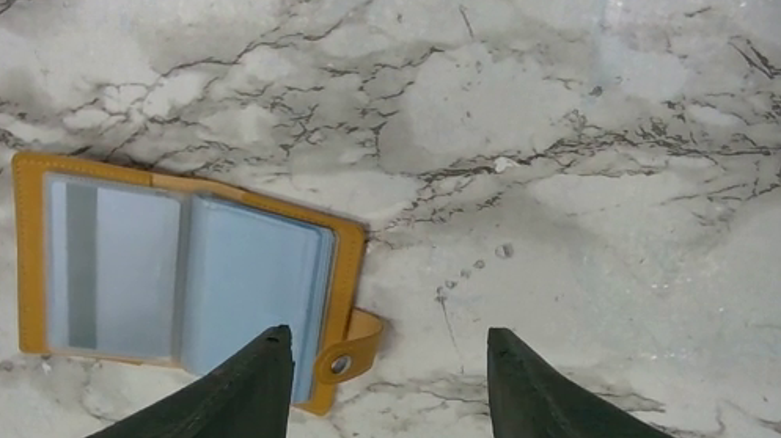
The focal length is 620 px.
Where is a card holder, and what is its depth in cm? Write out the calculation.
Location: (95, 272)
Edge pixels: (17, 245), (382, 322)
Apparent size = √((382 − 17)² + (322 − 245)²) = 373 px
Actual size ≈ 17.0 cm
Depth = focal length × actual size / apparent size = 620 × 17.0 / 373 = 28.3 cm
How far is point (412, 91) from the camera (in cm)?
24.8
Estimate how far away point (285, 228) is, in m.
0.269
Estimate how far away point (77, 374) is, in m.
0.342
